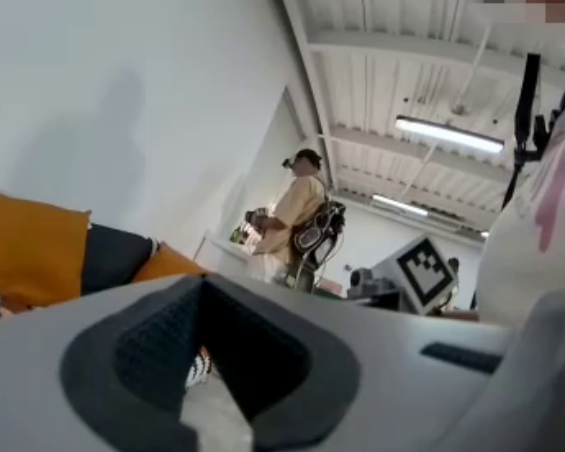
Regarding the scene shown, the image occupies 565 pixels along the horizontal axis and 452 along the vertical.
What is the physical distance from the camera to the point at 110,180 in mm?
875

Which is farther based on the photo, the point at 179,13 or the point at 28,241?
the point at 179,13

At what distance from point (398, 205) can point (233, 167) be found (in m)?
3.72

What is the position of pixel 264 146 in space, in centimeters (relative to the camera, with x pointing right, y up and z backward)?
(-15.1, 75.9, -234.3)

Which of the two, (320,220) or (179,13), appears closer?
(179,13)

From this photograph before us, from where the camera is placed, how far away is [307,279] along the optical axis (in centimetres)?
157.3

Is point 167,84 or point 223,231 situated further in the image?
point 223,231

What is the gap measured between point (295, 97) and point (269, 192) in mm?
1079

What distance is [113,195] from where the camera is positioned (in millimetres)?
923

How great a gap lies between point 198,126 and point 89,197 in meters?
0.73

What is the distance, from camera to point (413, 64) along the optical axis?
6.168 feet

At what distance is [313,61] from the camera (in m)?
2.02

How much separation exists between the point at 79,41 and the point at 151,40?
33.9 cm

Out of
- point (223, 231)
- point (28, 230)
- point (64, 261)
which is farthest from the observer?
point (223, 231)

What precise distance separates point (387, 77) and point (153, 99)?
2.20 metres

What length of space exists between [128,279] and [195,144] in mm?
817

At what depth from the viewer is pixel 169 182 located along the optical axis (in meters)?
1.23

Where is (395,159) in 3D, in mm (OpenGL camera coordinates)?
(1691, 888, -3656)

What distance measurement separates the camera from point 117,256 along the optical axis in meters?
0.98

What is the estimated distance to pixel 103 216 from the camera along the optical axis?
3.018 feet

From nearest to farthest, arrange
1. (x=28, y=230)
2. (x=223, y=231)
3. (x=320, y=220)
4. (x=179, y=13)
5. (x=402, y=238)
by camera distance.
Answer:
(x=28, y=230)
(x=179, y=13)
(x=320, y=220)
(x=223, y=231)
(x=402, y=238)

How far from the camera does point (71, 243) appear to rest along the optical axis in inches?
25.88

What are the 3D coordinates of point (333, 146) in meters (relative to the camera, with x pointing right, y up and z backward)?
(0.840, 1.210, -3.918)
